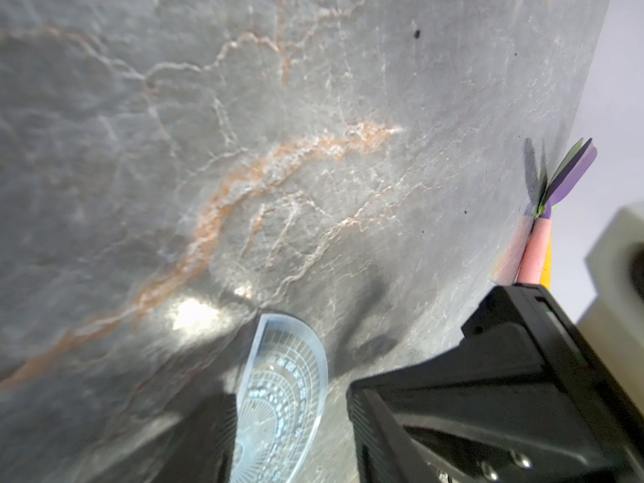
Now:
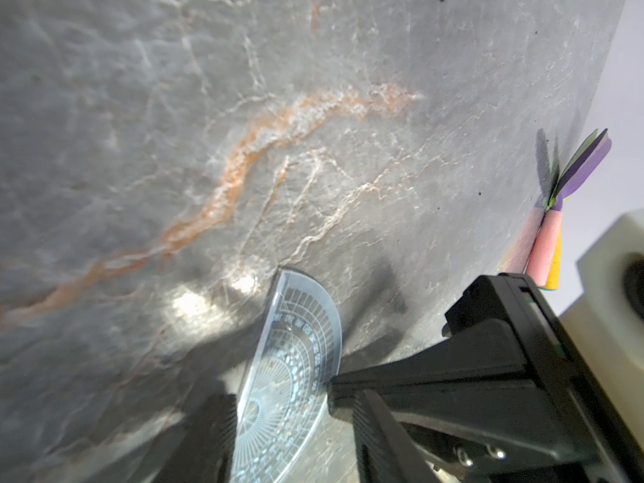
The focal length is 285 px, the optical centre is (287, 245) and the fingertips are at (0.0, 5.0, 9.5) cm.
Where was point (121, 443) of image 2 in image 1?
out of view
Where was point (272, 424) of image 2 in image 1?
[257, 461]
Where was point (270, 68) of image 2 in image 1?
[242, 124]
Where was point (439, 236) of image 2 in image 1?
[425, 258]
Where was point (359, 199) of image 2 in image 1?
[339, 235]
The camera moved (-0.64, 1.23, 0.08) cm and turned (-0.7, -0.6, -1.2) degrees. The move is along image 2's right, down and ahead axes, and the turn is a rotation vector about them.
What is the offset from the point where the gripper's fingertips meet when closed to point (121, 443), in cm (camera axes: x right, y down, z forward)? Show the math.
Same point in image 1: out of view, so can't triangulate
Estimated depth ≈ 7.7 cm
Right of the camera ≈ -4.5 cm
Down from the camera ≈ 5.0 cm
Offset = (right, down, depth) − fingertips = (-4.5, 5.0, 7.7) − (0.0, 5.0, 9.5) = (-4.5, 0.0, -1.8) cm
Between the fingers? maybe
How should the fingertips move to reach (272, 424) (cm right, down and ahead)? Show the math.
Same point in image 1: (257, 461)
Lens distortion: small
Corrected for the turn = (257, 461) rotated by (0.7, 0.6, 1.2) degrees = (256, 455)
Disparity in y = 455 − 424 = 31 px
Pixels from centre = 455 − 245 = 210 px
Depth = (focal length × move down − pixels from centre × move ahead) / disparity = (285 × 1.23 − 210 × 0.08) / 31 = (350.55 − 16.8) / 31 = 333.75 / 31 = 10.8 cm
Right of the camera ≈ -0.6 cm
Down from the camera ≈ 6.3 cm
Offset = (right, down, depth) − fingertips = (-0.6, 6.3, 10.8) − (0.0, 5.0, 9.5) = (-0.6, 1.3, 1.3) cm
Between the fingers? maybe
